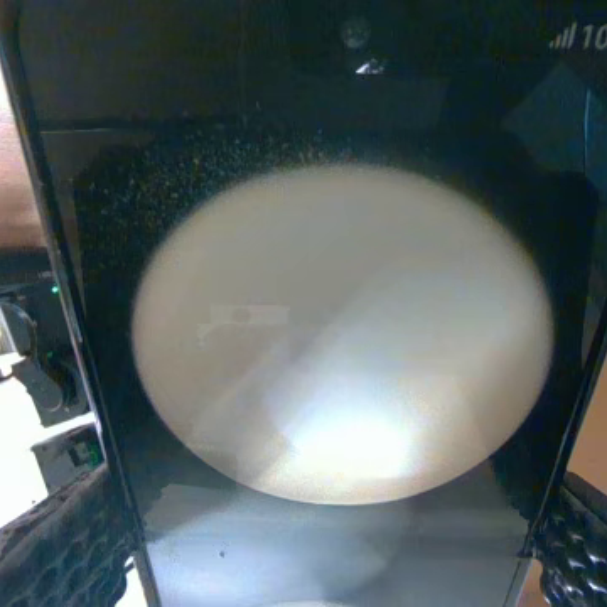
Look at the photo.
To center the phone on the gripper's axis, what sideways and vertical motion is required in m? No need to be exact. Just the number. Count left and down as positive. [+0.00, -0.04]
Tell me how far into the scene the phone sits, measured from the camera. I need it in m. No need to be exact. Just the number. 0.07
